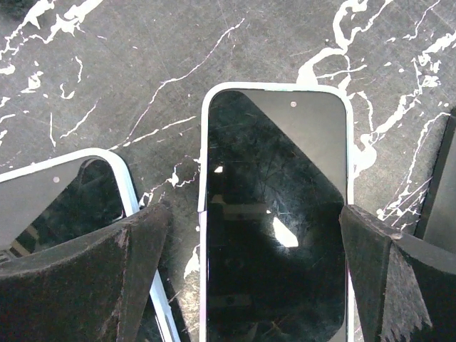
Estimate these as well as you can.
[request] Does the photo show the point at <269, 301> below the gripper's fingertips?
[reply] yes
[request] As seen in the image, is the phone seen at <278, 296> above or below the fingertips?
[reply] below
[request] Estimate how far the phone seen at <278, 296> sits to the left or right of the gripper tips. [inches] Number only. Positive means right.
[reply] +0.5
